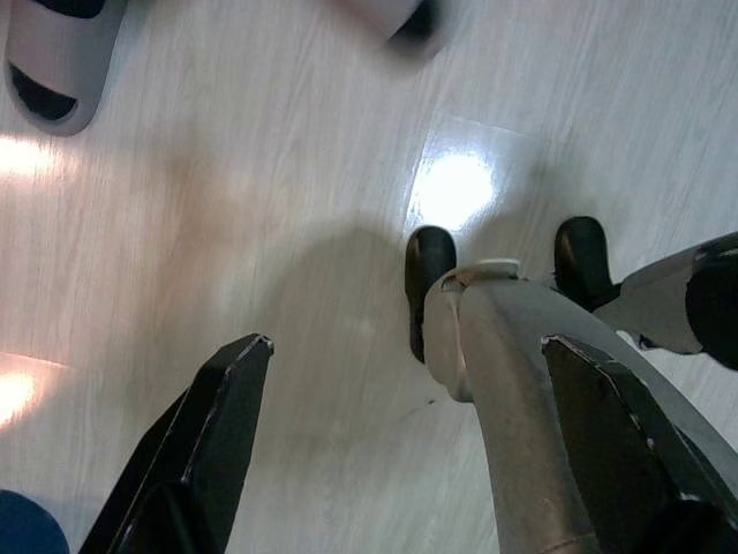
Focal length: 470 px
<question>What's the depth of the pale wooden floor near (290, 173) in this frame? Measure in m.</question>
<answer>Somewhere near 0.592m.</answer>
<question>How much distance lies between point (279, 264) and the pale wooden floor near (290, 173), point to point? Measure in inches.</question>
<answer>Roughly 4.6in.</answer>
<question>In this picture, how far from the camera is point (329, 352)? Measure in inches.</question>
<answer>25.0in.</answer>
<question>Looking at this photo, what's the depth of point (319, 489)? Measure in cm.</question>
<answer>I'd say 66.5cm.</answer>
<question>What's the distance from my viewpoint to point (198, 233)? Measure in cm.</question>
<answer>Roughly 59.9cm from the viewpoint.</answer>
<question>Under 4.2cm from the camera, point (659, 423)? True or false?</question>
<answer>false</answer>
